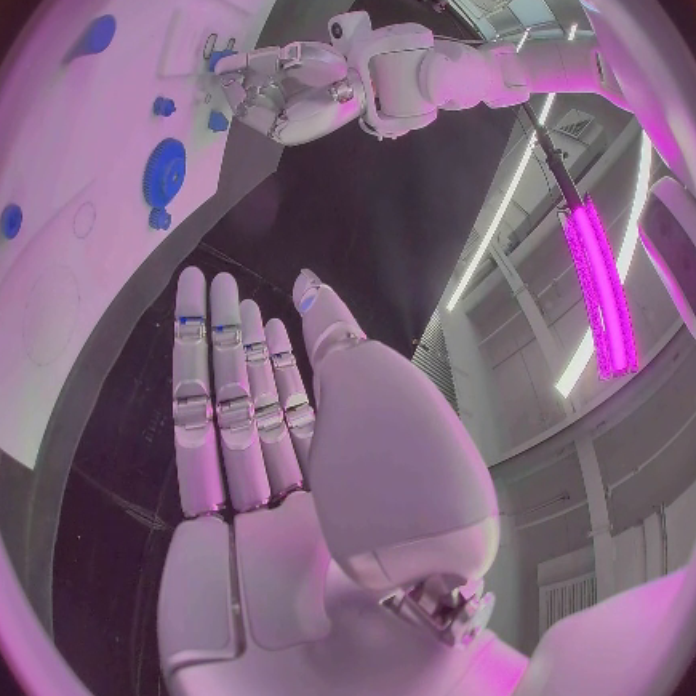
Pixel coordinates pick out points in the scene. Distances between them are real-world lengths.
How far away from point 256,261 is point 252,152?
1.697 feet

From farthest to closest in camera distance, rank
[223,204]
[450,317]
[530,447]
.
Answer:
1. [450,317]
2. [530,447]
3. [223,204]

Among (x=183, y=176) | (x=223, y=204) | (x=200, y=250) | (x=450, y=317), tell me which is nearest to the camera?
(x=183, y=176)

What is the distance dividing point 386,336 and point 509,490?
1.553 m

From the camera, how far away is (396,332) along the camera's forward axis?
3.919ft

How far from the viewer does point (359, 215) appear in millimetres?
927

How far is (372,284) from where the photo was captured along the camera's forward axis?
3.492 ft

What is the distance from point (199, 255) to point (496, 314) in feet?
9.646

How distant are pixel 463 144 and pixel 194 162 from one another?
52.96 inches

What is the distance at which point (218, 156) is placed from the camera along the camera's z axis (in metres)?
0.249

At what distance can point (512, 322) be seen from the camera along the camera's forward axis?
220.2 cm

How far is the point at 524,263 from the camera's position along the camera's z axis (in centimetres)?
222.3

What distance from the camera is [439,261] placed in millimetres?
1123

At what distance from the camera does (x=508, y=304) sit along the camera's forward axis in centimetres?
224.9

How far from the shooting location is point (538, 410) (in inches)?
69.11

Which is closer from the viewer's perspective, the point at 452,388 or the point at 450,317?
the point at 452,388

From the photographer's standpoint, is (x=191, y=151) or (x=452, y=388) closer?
(x=191, y=151)

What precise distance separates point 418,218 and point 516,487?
73.47 inches

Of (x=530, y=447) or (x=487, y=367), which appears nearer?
(x=530, y=447)

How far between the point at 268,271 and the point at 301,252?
0.532 ft

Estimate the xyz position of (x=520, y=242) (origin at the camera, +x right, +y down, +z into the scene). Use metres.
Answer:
(2.359, -1.184, 2.272)

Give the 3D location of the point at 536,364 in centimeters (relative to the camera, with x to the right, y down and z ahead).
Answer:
(221.1, 12.5, 195.1)

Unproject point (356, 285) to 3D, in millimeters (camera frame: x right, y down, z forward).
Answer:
(40, -246, 1043)
